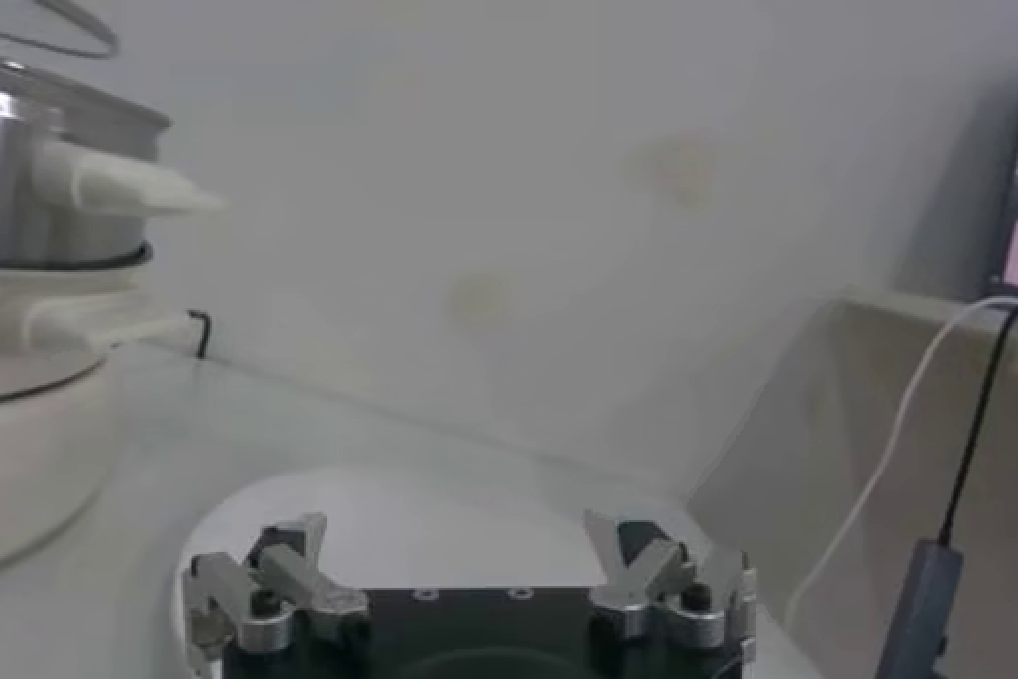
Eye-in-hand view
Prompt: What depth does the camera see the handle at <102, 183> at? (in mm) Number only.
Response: 246

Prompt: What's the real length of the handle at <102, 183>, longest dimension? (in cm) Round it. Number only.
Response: 8

